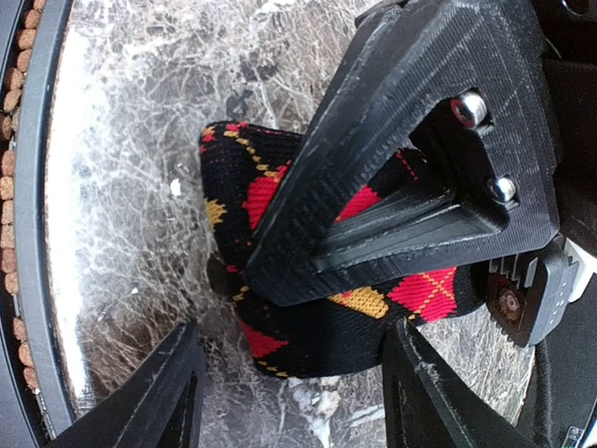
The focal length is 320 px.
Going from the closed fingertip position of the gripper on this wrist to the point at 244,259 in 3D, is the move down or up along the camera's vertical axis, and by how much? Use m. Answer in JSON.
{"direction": "up", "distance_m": 0.021}

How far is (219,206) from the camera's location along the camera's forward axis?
0.253 feet

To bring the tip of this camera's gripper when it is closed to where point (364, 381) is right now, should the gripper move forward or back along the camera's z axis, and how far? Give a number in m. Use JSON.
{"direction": "forward", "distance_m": 0.047}

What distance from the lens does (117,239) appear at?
0.281ft

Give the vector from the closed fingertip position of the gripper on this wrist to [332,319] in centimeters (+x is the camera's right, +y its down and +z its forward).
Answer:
(1.3, 0.1, 1.9)

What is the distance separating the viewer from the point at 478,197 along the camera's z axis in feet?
0.23

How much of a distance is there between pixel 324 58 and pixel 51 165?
4.10 inches

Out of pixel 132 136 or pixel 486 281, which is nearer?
pixel 132 136

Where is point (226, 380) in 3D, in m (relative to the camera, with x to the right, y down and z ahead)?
(-0.022, 0.054, 0.101)

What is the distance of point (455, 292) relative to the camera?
13.0 centimetres

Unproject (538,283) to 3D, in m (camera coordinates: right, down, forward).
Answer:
(0.089, 0.021, 0.089)

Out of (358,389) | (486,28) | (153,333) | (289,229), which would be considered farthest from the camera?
(358,389)

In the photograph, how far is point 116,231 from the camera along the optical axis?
85 millimetres

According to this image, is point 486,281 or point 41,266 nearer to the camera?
point 41,266

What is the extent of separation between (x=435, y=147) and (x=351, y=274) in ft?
0.14

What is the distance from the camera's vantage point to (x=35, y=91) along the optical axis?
0.07 m

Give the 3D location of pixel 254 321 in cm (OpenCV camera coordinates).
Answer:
(-1.0, 2.8, 8.9)

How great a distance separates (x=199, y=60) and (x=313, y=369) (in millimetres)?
110

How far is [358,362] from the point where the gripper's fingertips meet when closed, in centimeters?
4.1

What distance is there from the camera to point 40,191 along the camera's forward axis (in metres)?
0.07

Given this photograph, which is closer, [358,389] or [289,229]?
[289,229]

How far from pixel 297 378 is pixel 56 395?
0.09 m

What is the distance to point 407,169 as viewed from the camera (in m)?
0.09

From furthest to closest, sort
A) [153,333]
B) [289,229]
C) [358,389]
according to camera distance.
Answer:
[358,389]
[153,333]
[289,229]

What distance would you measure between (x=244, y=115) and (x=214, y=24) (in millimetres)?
36

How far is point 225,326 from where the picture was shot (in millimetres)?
101

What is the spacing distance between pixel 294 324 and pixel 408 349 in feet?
0.13
